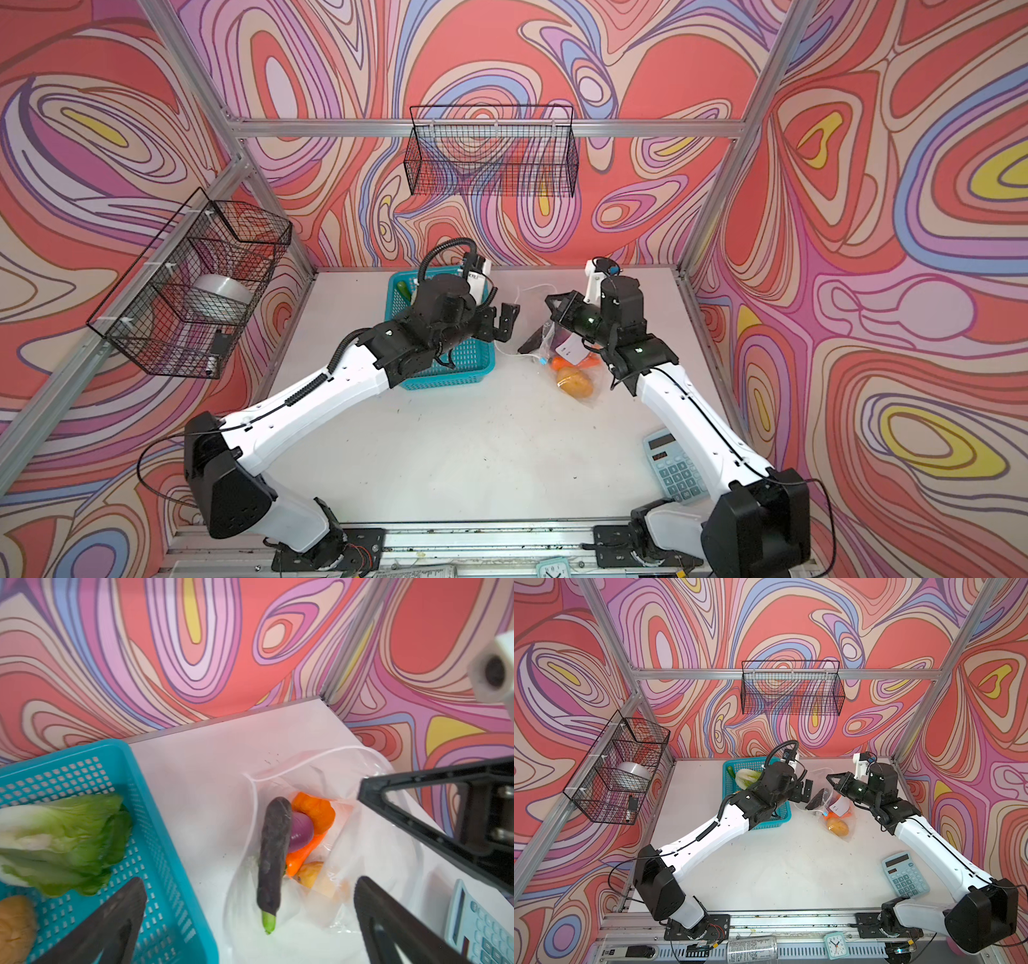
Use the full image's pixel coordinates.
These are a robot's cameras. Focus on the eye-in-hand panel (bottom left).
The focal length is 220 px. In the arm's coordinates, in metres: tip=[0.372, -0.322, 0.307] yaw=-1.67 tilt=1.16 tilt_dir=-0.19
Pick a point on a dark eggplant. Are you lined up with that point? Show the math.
Dark eggplant: at (274, 855)
Spot straight below the gripper: (214, 931)
Gap right in the picture ≈ 0.066 m
Gap up in the picture ≈ 0.071 m
Picture right, in the arm's axes = (cos(yaw), sin(yaw)) = (cos(-1.67), sin(-1.67)) = (-0.099, -0.995)
Picture up, in the arm's axes = (-sin(yaw), cos(yaw)) = (0.995, -0.099)
Move = gap right · picture right + gap up · picture up = 0.066 · (-0.099, -0.995) + 0.071 · (0.995, -0.099) = (0.064, -0.073) m
New position = tip + move = (0.372, -0.322) + (0.064, -0.073) = (0.436, -0.395) m
Distance to move = √(0.064² + (-0.073)²) = 0.097 m
Lined up (within 0.02 m)? 0.097 ≥ 0.02, so no
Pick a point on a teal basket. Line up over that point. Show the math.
Teal basket: at (125, 752)
Spot straight below the gripper: (214, 931)
Gap right in the picture ≈ -0.163 m
Gap up in the picture ≈ 0.220 m
Picture right, in the arm's axes = (cos(yaw), sin(yaw)) = (cos(-1.67), sin(-1.67)) = (-0.099, -0.995)
Picture up, in the arm's axes = (-sin(yaw), cos(yaw)) = (0.995, -0.099)
Move = gap right · picture right + gap up · picture up = -0.163 · (-0.099, -0.995) + 0.220 · (0.995, -0.099) = (0.235, 0.140) m
New position = tip + move = (0.372, -0.322) + (0.235, 0.140) = (0.607, -0.182) m
Distance to move = √(0.235² + 0.140²) = 0.274 m
Lined up before moving (within 0.02 m)? 0.274 ≥ 0.02, so no
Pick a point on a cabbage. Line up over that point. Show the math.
Cabbage: at (55, 842)
Spot straight below the gripper: (214, 931)
Gap right in the picture ≈ -0.206 m
Gap up in the picture ≈ 0.086 m
Picture right, in the arm's axes = (cos(yaw), sin(yaw)) = (cos(-1.67), sin(-1.67)) = (-0.099, -0.995)
Picture up, in the arm's axes = (-sin(yaw), cos(yaw)) = (0.995, -0.099)
Move = gap right · picture right + gap up · picture up = -0.206 · (-0.099, -0.995) + 0.086 · (0.995, -0.099) = (0.106, 0.196) m
New position = tip + move = (0.372, -0.322) + (0.106, 0.196) = (0.478, -0.126) m
Distance to move = √(0.106² + 0.196²) = 0.223 m
Lined up before moving (within 0.02 m)? 0.223 ≥ 0.02, so no
